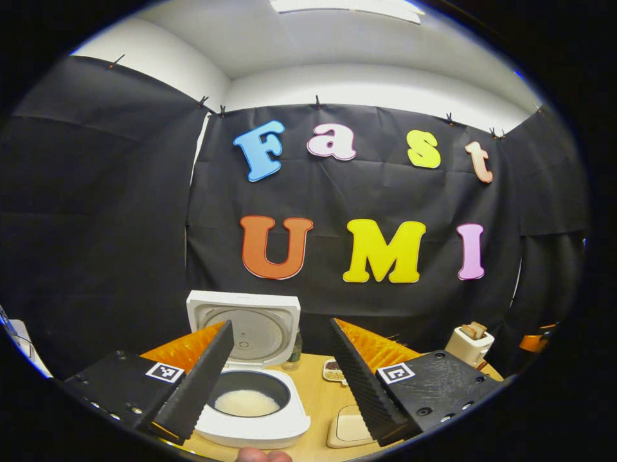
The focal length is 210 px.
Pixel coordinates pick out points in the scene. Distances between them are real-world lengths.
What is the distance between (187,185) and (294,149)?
531 millimetres

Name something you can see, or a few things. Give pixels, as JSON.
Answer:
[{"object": "rice cooker", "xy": [258, 423]}]

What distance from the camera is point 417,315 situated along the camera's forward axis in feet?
2.287

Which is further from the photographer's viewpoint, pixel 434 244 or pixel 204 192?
pixel 204 192

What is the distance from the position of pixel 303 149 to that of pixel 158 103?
2.433 ft

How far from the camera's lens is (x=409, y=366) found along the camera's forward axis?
0.216 feet

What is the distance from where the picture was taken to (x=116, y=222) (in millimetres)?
482

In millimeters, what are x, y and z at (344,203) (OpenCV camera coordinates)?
(146, -126, 803)

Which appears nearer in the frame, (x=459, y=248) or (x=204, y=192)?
(x=459, y=248)

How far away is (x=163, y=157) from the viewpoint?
663mm

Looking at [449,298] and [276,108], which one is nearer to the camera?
[449,298]

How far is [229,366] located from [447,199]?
1013mm

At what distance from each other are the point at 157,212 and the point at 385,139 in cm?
105.0

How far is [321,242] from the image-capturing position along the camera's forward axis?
0.804 metres

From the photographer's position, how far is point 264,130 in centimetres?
87.2

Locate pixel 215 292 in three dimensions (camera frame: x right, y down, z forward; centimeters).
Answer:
(-18.1, 14.0, 35.8)

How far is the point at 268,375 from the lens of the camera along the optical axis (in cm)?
34.4

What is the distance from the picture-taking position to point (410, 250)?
74.1 cm
